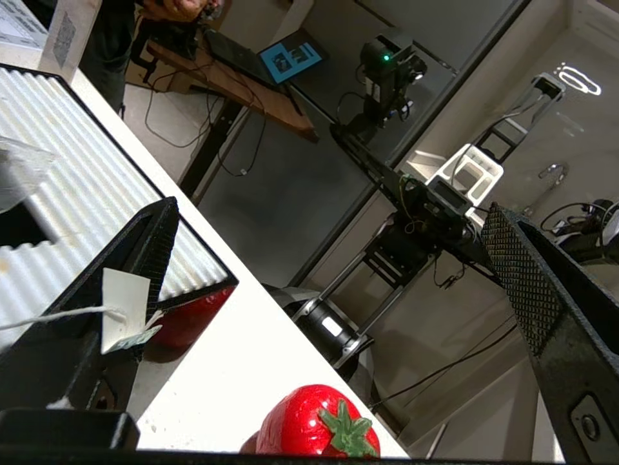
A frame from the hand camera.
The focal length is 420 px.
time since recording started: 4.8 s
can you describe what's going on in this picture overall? it's a tilted view from between two dark gripper fingers, looking over a white tabletop with a shiny red item with a green leafy top near the bottom edge. a ridged whitish panel with a dark border sits on the left, and a white tag hangs by the left finger. in the background there's robotic equipment with cables, a brown table with a lit screen, and part of a person's hand at the top.
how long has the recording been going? it's been going for 4.8 s.
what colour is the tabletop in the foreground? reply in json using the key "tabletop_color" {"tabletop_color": "white"}
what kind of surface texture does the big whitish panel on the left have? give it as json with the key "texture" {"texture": "ridged"}
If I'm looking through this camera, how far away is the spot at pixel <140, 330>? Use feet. 0.3 feet
